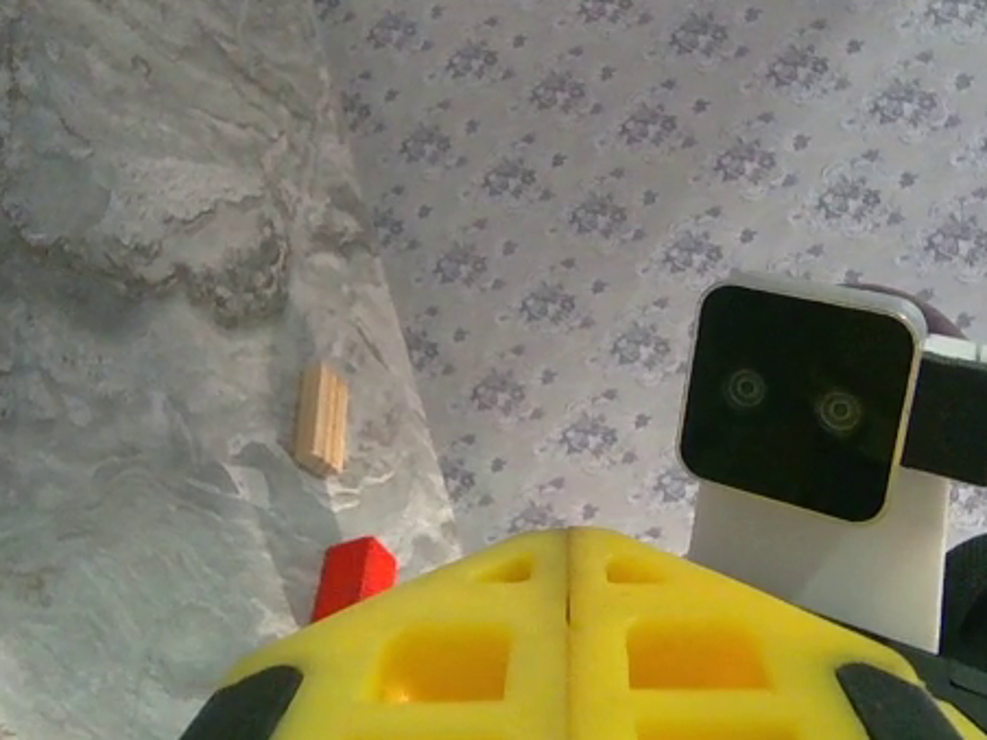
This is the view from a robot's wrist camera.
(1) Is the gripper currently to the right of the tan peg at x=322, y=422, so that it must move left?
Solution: Yes.
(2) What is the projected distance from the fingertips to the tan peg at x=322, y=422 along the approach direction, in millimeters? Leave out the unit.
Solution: 332
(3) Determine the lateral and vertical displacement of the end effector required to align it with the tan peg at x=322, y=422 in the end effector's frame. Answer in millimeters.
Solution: left by 136, down by 226
